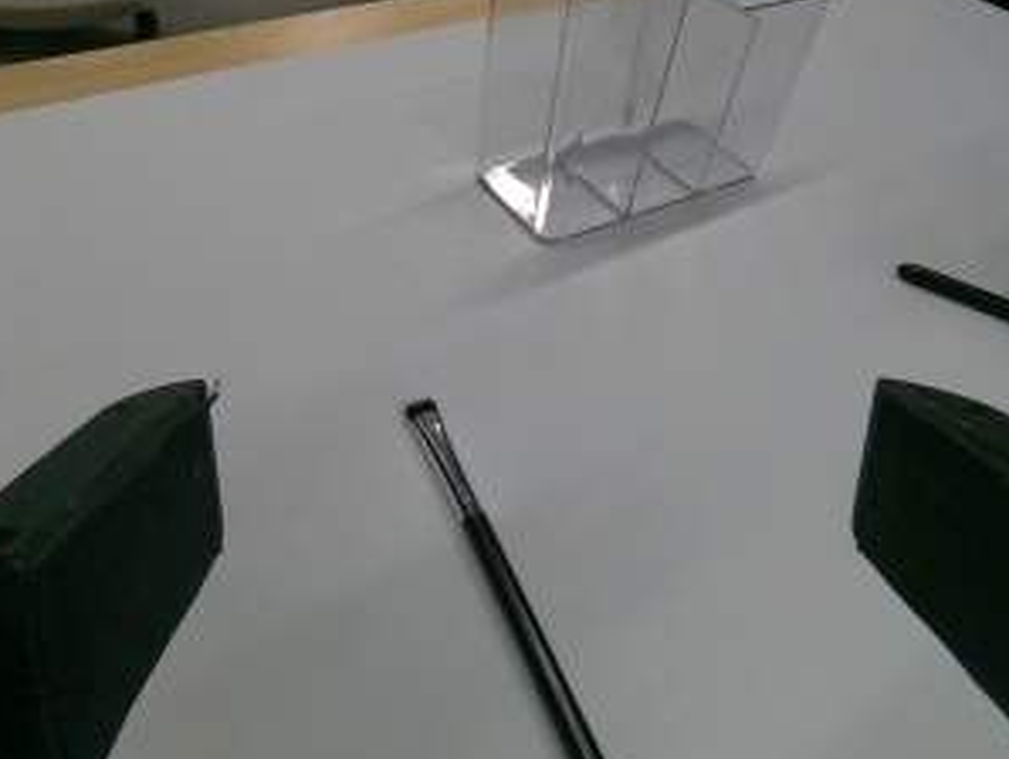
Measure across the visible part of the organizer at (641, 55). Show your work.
Physical span: about 13.3 cm
Edge pixels: (485, 101), (787, 101)
Span in the image = 787 - 485 = 302 px
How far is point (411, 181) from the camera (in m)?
0.329
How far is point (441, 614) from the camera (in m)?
0.195
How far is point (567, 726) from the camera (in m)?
0.176
